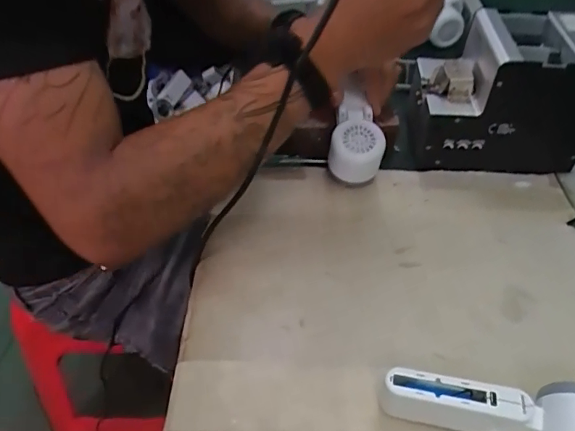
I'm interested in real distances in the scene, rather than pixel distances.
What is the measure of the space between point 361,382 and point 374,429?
3.6 centimetres

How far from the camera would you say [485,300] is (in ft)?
1.470

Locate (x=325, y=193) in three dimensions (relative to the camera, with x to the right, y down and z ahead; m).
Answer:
(0.041, -0.024, 0.523)

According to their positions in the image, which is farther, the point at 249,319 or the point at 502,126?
the point at 502,126

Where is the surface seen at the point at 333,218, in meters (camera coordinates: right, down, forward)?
(0.048, 0.003, 0.499)

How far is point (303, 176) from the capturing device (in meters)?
0.549

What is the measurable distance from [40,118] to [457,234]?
1.282 feet

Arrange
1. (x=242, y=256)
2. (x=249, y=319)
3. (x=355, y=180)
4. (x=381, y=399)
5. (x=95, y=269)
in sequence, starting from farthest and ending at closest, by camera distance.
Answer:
1. (x=95, y=269)
2. (x=355, y=180)
3. (x=242, y=256)
4. (x=249, y=319)
5. (x=381, y=399)

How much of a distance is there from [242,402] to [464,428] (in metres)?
0.169

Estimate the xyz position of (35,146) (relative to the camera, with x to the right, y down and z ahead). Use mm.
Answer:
(-187, -51, 368)

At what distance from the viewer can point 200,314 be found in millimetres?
427

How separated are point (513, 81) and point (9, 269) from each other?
23.86 inches

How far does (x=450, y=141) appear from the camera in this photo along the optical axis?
0.527 meters

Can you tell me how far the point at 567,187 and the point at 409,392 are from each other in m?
0.340

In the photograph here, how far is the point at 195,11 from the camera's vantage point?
67.6cm

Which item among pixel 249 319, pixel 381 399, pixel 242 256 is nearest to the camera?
pixel 381 399

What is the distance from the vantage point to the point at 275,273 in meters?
0.450

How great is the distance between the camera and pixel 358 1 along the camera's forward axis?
13.22 inches

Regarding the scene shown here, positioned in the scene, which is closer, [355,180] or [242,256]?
[242,256]

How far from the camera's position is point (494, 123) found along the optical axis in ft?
1.652

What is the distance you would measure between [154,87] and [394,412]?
0.893 m

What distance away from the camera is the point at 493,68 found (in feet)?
1.588

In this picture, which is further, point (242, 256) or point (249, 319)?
point (242, 256)
